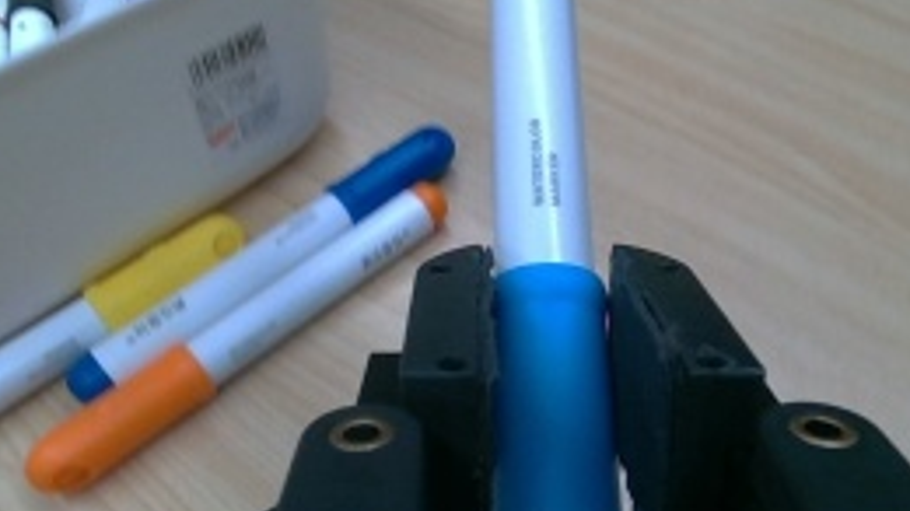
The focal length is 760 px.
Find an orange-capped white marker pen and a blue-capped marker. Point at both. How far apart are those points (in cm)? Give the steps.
Orange-capped white marker pen: pixel (124, 421), depth ≈ 19.1 cm
Blue-capped marker: pixel (418, 159), depth ≈ 24.5 cm
Gap in the image plane ≈ 10.1 cm
Depth gap = 24.5 - 19.1 = 5.4 cm
Total distance = √(gap in the image plane² + depth gap²) = √(10.1² + 5.4²) = 11.5 cm
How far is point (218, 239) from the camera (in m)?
0.224
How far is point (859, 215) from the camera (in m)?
0.255
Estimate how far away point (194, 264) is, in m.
0.220
